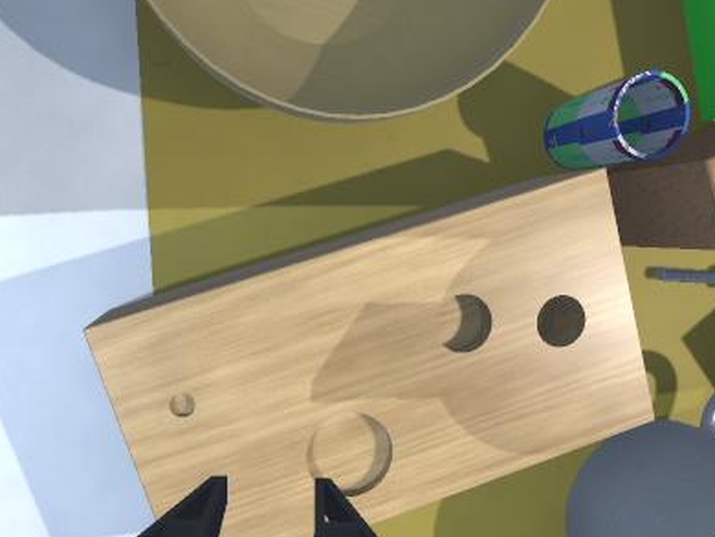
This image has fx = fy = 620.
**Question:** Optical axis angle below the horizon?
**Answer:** 77°

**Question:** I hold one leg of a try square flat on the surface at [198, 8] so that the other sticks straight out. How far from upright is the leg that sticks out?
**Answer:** 42°

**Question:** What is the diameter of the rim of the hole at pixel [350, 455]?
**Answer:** 32 mm

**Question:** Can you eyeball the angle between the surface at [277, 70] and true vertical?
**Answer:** 50°

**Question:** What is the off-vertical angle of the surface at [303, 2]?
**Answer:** 90°

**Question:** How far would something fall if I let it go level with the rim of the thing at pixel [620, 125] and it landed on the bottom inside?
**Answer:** 46 mm

